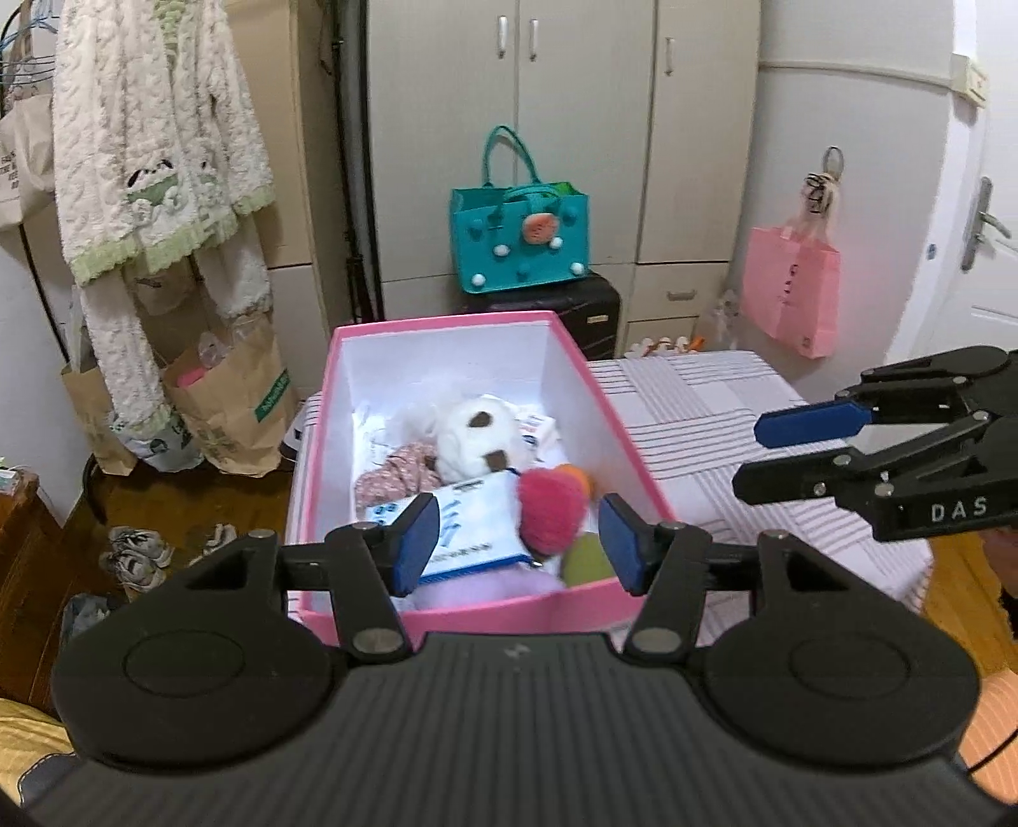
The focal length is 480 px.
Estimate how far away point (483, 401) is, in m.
0.38
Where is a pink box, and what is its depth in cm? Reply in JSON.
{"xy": [459, 614], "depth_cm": 20.2}
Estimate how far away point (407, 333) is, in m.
0.43
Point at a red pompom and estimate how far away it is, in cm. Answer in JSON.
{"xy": [551, 509], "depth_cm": 32.6}
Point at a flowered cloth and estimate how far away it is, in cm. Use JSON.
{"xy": [395, 474], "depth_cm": 37.6}
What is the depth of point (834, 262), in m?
0.86
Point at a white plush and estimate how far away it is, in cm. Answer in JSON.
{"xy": [478, 439], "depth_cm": 35.7}
